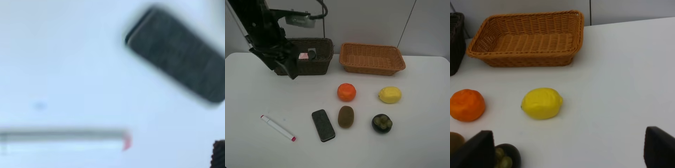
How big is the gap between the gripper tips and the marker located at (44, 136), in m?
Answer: 0.197m
